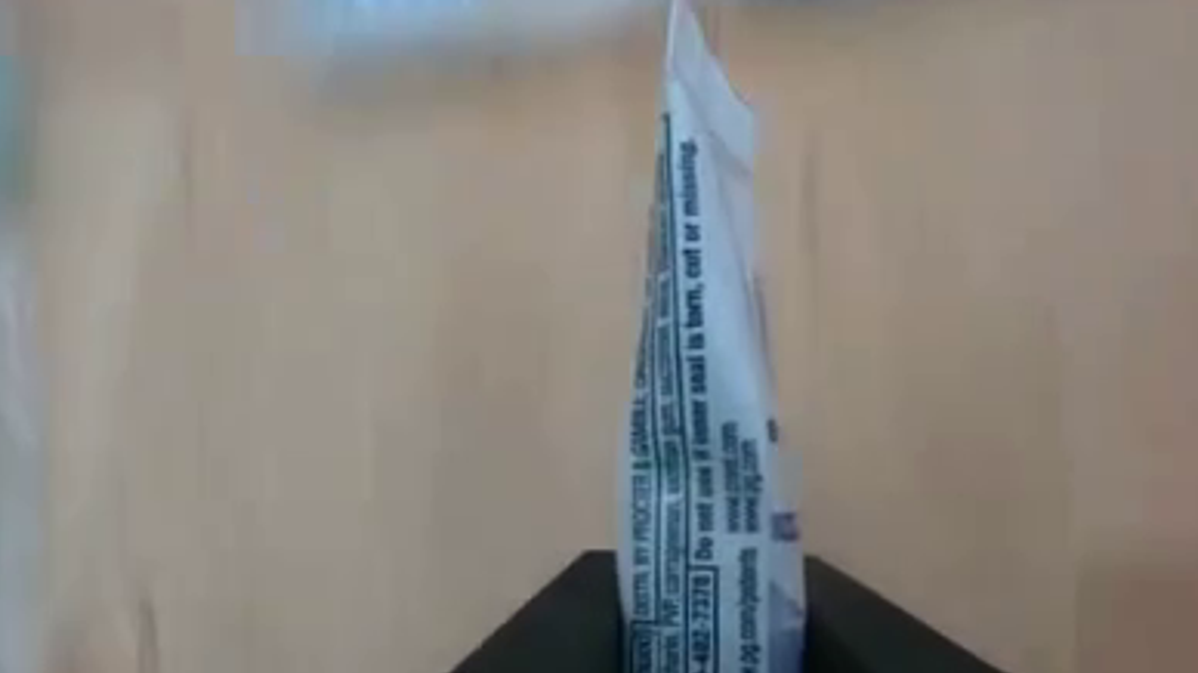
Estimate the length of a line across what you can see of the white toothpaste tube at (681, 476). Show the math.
Actual span ≈ 1.5 cm
Edges: (622, 476), (788, 476)
Span in pixels = 788 − 622 = 166 px
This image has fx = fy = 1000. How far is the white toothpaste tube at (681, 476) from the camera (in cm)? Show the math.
Depth = focal length × actual span / span in pixels = 1000 × 1.5 / 166 = 9.0 cm
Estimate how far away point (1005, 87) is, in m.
0.15
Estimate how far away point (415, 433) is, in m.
0.15
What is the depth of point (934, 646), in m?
0.08
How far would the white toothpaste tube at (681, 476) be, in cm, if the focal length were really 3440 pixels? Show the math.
Depth = focal length × actual span / span in pixels = 3440 × 1.5 / 166 = 31.1 cm
